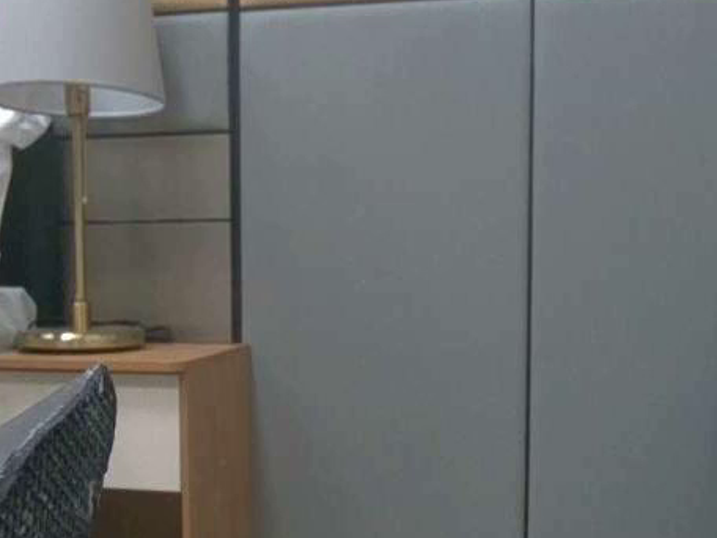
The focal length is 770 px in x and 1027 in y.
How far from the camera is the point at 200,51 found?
4.526 feet

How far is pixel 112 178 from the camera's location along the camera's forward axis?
141.6 centimetres

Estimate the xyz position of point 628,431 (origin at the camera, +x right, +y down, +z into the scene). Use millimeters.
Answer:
(440, 201, 1227)

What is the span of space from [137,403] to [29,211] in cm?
46.4

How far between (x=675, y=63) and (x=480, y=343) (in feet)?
1.47

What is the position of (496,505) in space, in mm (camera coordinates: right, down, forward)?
(233, 303, 1270)

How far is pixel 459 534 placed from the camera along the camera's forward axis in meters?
1.28

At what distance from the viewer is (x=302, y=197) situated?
52.77 inches

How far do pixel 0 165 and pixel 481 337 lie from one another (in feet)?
2.75

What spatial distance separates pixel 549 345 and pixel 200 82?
2.283ft

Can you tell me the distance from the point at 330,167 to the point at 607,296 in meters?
0.49

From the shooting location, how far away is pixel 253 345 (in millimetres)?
1358

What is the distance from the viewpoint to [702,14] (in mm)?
1205

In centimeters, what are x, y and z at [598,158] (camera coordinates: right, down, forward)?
(38.5, -13.0, 124.0)

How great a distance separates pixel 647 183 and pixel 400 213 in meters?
0.40

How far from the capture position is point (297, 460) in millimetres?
1345

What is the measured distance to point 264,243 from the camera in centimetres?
135.5

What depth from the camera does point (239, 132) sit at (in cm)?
136.5
